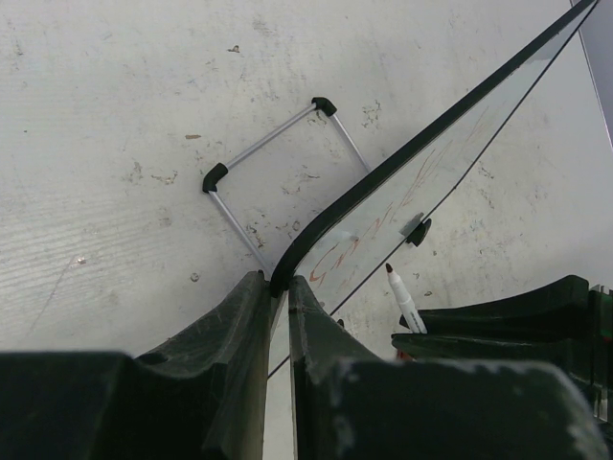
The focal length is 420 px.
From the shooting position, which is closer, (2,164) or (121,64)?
(2,164)

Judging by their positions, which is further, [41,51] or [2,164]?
[41,51]

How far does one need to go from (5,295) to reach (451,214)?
41.7 centimetres

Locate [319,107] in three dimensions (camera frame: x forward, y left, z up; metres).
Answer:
(0.394, -0.012, 0.115)

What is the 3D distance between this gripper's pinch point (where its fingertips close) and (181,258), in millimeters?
175

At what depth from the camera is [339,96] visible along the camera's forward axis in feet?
1.346

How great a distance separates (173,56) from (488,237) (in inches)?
15.42

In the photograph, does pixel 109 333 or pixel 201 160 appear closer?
pixel 109 333

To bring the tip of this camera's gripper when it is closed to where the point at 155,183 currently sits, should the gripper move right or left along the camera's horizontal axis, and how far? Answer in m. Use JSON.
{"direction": "left", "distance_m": 0.101}

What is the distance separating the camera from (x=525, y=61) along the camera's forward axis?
8.12 inches

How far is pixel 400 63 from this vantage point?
1.526 ft

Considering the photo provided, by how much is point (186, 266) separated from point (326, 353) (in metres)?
0.245

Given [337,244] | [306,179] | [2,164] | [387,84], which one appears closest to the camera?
[337,244]

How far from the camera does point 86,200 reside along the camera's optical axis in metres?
0.276

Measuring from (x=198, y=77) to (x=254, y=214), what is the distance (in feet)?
0.393

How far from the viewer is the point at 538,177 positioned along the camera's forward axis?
1.894 ft

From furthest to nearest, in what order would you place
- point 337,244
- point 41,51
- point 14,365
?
1. point 41,51
2. point 337,244
3. point 14,365

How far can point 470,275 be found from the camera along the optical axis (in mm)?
470

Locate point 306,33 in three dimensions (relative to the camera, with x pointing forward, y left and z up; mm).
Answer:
(402, 0, 190)

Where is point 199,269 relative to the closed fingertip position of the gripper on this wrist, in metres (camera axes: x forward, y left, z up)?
(0.160, 0.070, -0.011)

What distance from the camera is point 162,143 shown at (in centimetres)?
31.0

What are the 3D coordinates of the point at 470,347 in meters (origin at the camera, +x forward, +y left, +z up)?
(0.267, -0.105, -0.075)

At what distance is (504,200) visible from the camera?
0.527 m

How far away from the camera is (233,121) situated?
0.344m

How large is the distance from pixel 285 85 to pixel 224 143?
88mm

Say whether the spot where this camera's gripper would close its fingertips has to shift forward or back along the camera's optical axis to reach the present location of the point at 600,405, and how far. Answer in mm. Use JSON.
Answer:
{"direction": "forward", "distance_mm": 62}

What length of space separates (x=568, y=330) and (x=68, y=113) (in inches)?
13.72
